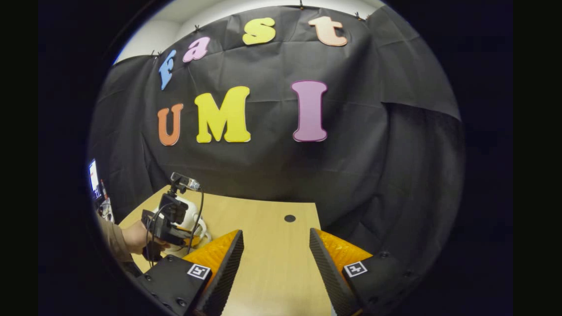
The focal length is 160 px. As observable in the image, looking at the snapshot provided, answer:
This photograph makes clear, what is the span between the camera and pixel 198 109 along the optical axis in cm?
76.4

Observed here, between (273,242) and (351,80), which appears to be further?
(351,80)

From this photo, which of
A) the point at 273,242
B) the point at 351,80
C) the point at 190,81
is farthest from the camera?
the point at 190,81

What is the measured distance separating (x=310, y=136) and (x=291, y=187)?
0.32 meters

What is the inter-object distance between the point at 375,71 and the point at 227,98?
831mm

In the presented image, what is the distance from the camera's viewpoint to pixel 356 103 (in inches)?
26.43

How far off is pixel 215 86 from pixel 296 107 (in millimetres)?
462

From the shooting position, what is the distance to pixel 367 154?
0.72 m

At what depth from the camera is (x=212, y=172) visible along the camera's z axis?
2.799 ft

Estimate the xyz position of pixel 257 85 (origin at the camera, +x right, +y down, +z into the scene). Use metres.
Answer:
(-0.116, -0.408, 0.683)

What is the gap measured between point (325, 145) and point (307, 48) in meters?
0.60

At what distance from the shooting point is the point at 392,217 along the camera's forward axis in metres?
0.65

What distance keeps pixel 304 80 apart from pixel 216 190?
864 millimetres

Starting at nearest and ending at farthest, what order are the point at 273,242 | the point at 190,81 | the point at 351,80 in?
the point at 273,242, the point at 351,80, the point at 190,81

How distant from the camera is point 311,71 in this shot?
635 millimetres

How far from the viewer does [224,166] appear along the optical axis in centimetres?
81.3

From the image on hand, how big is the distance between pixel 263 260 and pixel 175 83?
125.9cm

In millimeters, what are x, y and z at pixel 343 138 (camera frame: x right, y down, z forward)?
(309, -110, 722)

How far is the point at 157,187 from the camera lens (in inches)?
39.66

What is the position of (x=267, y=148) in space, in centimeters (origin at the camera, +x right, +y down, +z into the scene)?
(-6.2, -5.1, 73.6)

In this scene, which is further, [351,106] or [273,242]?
[351,106]

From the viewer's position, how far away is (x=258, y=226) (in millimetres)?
626

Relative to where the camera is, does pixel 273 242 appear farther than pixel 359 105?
No
